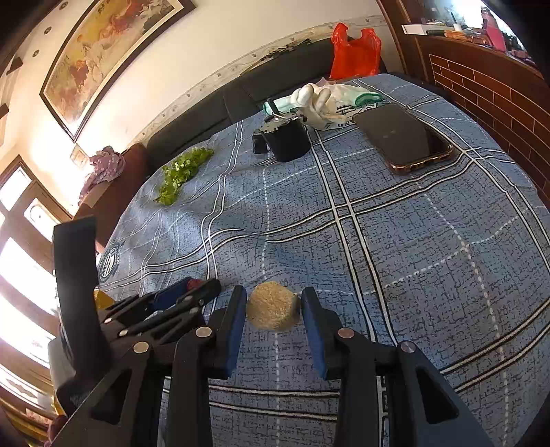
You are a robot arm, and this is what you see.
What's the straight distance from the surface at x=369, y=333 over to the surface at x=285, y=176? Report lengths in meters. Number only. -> 0.193
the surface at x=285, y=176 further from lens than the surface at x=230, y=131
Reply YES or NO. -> NO
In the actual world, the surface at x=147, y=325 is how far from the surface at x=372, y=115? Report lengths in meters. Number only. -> 0.339
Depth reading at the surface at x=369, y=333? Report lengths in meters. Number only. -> 0.104
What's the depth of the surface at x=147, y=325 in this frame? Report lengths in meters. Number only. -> 0.119
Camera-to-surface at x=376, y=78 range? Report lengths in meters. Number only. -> 0.319
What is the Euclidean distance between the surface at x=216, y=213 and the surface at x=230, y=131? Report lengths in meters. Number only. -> 0.317
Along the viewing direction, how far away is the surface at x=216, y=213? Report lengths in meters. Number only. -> 0.270
